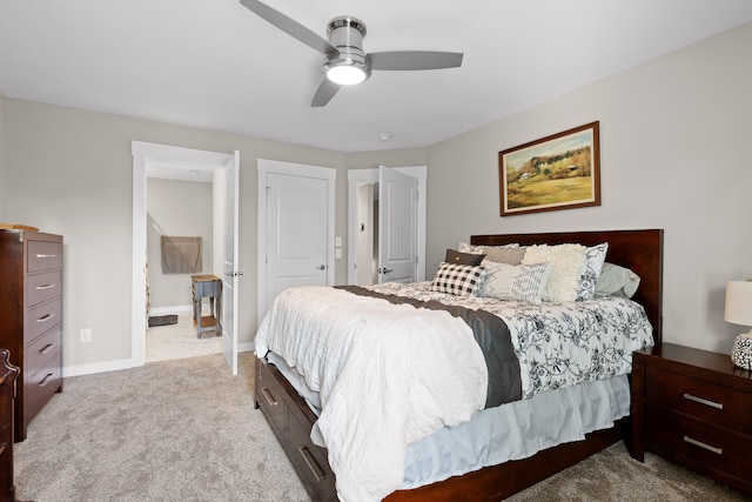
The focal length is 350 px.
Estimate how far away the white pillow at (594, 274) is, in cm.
232.2
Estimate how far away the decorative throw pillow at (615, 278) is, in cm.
237.3
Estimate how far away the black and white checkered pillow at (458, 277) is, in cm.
259.0
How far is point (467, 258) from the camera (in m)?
2.834
